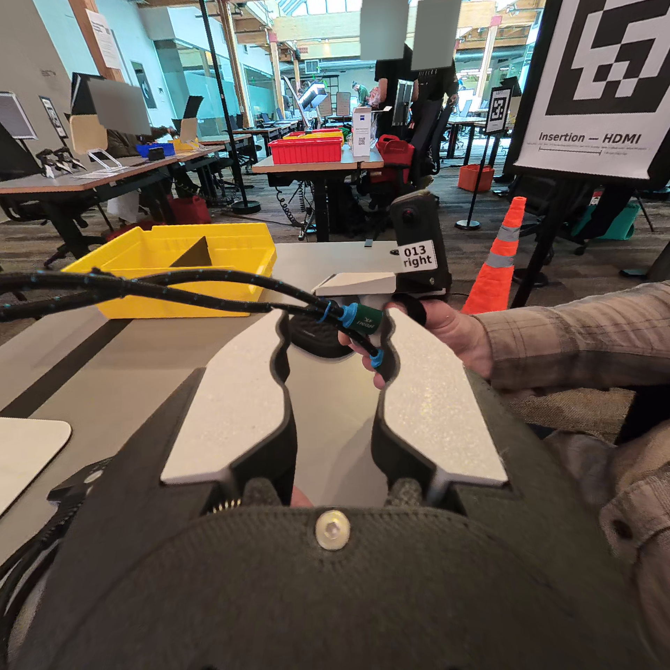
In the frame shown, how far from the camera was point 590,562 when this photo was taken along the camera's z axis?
4.8 cm

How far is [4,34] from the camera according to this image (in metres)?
4.41

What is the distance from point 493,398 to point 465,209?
4058 mm

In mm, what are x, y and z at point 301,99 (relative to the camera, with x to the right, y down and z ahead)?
(-370, -2611, 3118)

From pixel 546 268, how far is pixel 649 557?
255.1 centimetres

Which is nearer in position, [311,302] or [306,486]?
[311,302]

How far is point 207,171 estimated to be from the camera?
380.1 cm

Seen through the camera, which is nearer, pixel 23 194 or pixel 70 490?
pixel 70 490

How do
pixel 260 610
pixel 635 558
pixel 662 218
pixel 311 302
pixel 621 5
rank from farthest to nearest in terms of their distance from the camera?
pixel 662 218 > pixel 621 5 > pixel 635 558 > pixel 311 302 > pixel 260 610

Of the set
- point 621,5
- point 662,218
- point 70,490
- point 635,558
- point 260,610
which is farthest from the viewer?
point 662,218

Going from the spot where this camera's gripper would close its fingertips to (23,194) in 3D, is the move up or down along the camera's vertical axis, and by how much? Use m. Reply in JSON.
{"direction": "up", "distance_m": 0.923}

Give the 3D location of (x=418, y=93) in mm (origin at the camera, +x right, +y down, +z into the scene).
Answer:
(818, -2376, 2763)

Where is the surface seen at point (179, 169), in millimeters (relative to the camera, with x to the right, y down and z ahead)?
(-1612, -1717, 2909)

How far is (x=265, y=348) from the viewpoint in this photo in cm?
9.9

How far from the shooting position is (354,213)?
2.90m

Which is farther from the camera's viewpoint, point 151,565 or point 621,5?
point 621,5

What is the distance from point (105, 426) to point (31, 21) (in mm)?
7720

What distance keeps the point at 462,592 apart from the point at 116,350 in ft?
1.81

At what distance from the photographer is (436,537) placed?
0.05m

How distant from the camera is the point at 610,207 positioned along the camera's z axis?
2132mm

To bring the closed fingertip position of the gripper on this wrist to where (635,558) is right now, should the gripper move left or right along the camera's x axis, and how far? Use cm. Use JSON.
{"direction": "right", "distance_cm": 21.7}

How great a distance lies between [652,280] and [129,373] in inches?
110.69

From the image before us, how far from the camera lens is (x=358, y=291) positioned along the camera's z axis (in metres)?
0.20

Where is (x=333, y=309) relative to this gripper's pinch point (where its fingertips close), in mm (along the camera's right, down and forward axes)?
(-1, -6, 44)

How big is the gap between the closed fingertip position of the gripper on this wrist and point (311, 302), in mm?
39

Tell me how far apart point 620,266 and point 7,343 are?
327.6 centimetres

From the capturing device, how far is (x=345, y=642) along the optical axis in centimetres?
3.8
